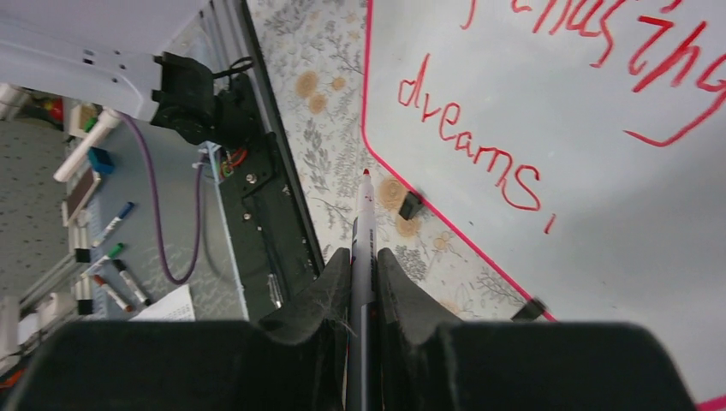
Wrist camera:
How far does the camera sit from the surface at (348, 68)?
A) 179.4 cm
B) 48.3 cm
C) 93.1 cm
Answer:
B
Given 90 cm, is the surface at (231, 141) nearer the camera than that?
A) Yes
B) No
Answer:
A
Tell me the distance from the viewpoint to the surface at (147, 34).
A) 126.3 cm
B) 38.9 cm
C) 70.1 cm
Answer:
C
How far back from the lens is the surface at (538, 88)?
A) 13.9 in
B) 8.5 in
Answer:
B
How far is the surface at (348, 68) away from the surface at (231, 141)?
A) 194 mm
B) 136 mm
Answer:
A
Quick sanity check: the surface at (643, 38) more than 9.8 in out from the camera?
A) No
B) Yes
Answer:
A
